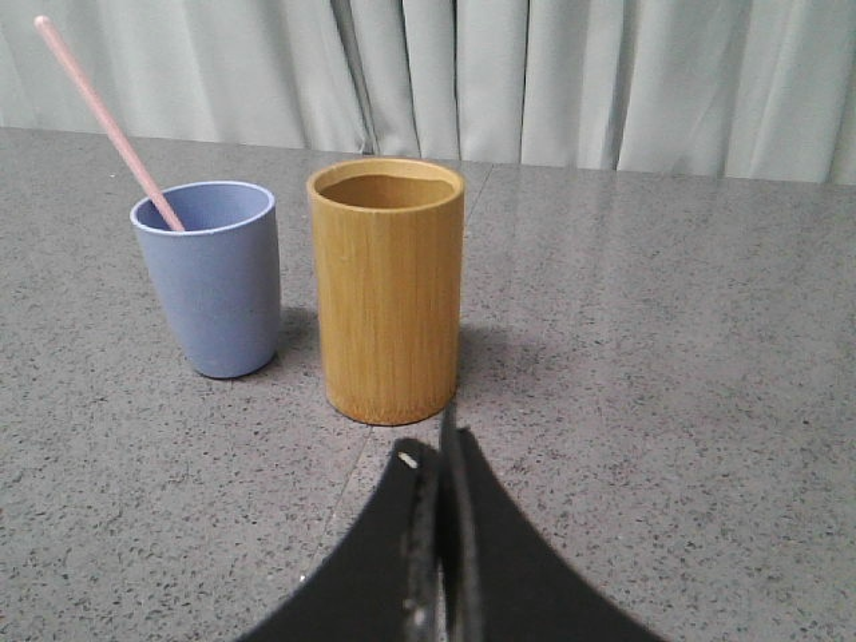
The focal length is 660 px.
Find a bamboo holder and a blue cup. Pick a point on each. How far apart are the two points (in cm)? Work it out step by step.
Bamboo holder: at (385, 308), depth ≈ 33.2 cm
Blue cup: at (209, 280), depth ≈ 36.4 cm
Difference in the image plane ≈ 10.0 cm
Depth difference = 36.4 − 33.2 = 3.2 cm
Distance = √(difference in the image plane² + depth difference²) = √(10.0² + 3.2²) = 10.5 cm
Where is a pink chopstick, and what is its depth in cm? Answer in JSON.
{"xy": [109, 121], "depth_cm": 36.8}
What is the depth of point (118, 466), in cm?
34.7
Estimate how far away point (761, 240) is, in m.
0.58
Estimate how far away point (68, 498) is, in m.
0.33
